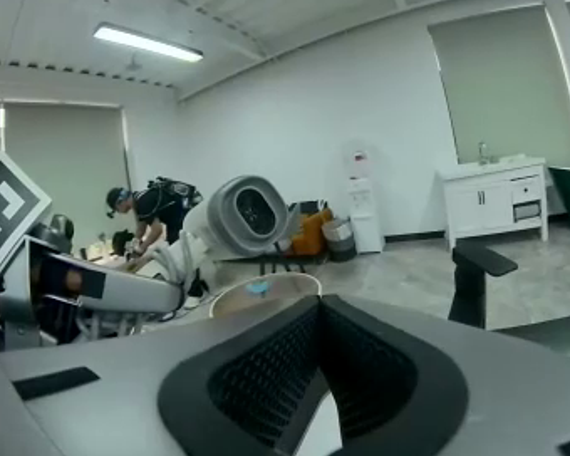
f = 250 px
Looking at this photo, would you say the surface at x=475, y=225 is nearer to the camera than the surface at x=406, y=176? yes
Range to the surface at x=235, y=22 in m? Its depth is about 2.17 meters.
Roughly how far is the surface at x=103, y=47 from the surface at x=497, y=118 in the actual scene in m? It's about 4.38 meters.
Can you tell me which is farther away, the surface at x=507, y=248 or the surface at x=386, y=163? The surface at x=386, y=163 is the more distant one.
How far does the surface at x=497, y=118 lie from the point of view of this shot in m? Maybe 1.91 meters.
How far apart are the surface at x=475, y=225 and the surface at x=235, y=22 in real space, point to point in m? My estimate is 3.22 meters.
What's the depth to the surface at x=103, y=47 in m? Approximately 2.09 meters.
